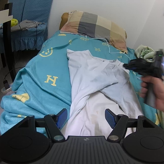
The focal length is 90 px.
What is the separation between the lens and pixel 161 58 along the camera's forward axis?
0.213 m

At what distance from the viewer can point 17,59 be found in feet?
3.001

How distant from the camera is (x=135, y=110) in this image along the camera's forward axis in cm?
25.3

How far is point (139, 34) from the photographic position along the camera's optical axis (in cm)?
112.6

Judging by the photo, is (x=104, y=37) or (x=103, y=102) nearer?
(x=103, y=102)

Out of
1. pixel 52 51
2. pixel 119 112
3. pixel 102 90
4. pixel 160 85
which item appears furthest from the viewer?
pixel 52 51

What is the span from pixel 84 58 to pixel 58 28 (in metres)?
0.917

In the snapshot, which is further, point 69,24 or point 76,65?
point 69,24

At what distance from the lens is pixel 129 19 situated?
982 mm

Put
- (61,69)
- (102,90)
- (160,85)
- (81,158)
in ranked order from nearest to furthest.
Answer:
1. (81,158)
2. (160,85)
3. (102,90)
4. (61,69)

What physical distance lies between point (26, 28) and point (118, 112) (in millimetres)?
933

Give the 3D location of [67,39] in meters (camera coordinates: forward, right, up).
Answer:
(0.634, -0.104, 0.315)

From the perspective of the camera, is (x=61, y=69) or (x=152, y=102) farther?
(x=61, y=69)

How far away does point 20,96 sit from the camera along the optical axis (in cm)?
23.4

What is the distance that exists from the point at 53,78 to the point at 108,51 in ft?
1.655

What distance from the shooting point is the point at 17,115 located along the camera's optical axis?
0.629 feet

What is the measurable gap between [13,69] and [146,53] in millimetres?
1210

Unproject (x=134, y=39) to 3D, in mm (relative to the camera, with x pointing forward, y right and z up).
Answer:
(1189, 794, 680)

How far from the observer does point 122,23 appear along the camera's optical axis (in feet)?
3.371

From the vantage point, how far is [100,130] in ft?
0.701

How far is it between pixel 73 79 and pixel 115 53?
0.534 m

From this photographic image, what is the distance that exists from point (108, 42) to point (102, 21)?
271mm

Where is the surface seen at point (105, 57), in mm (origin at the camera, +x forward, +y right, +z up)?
(573, 146, 155)
